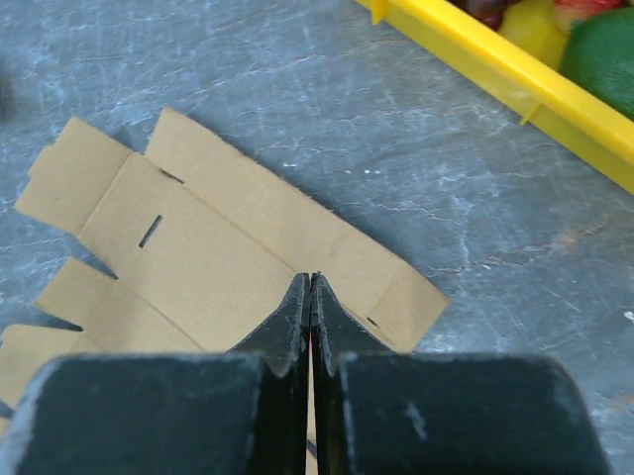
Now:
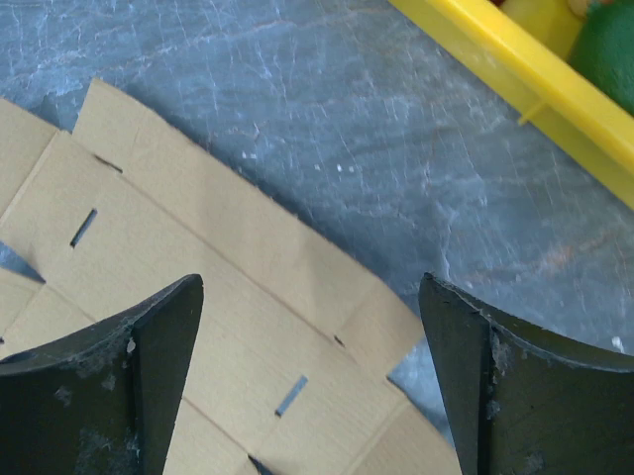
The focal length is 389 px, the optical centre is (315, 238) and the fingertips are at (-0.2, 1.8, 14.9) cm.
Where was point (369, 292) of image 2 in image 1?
[398, 275]
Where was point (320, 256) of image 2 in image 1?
[353, 245]
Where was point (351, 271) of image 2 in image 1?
[381, 257]
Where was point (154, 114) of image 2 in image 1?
[211, 133]
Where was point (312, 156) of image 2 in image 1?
[343, 163]
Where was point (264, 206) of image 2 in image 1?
[304, 205]
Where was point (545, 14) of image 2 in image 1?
[537, 34]
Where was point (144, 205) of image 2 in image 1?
[201, 210]
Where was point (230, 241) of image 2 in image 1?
[274, 237]
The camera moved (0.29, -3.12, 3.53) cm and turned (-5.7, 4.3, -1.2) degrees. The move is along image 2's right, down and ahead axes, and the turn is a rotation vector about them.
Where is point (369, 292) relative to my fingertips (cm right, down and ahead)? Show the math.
In image 1: (398, 275)
Lens distortion: small
Corrected for the turn = (398, 275) rotated by (5.7, -4.3, 1.2) degrees = (367, 237)
Shift in y = 237 − 292 = -55 px
Pixels from centre = 237 − 238 = -1 px
Depth = (focal length × move down − pixels from centre × move ahead) / shift = (389 × (-3.12) − (-1) × 3.53) / (-55) = (-1213.68 − (-3.53)) / (-55) = -1210.15 / (-55) = 22.0 cm
Right of the camera = (x − centre x) × depth / focal length = (369 − 315) × 22.0 / 389 = 3.1 cm
Down from the camera = (y − centre y) × depth / focal length = (292 − 238) × 22.0 / 389 = 3.1 cm
From the fingertips = (right, down, depth) − fingertips = (3.1, 3.1, 22.0) − (-0.2, 1.8, 14.9) = (3.3, 1.3, 7.1) cm
If I closed now, would that point be between the fingertips? no
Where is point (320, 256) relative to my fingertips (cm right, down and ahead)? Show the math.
In image 1: (353, 245)
Lens distortion: small
Corrected for the turn = (353, 245) rotated by (5.7, -4.3, 1.2) degrees = (324, 207)
Shift in y = 207 − 256 = -49 px
Pixels from centre = 207 − 238 = -31 px
Depth = (focal length × move down − pixels from centre × move ahead) / shift = (389 × (-3.12) − (-31) × 3.53) / (-49) = (-1213.68 − (-109.43)) / (-49) = -1104.25 / (-49) = 22.5 cm
Right of the camera = (x − centre x) × depth / focal length = (320 − 315) × 22.5 / 389 = 0.3 cm
Down from the camera = (y − centre y) × depth / focal length = (256 − 238) × 22.5 / 389 = 1.0 cm
From the fingertips = (right, down, depth) − fingertips = (0.3, 1.0, 22.5) − (-0.2, 1.8, 14.9) = (0.5, -0.8, 7.6) cm
If I closed now, would that point be between the fingertips? no
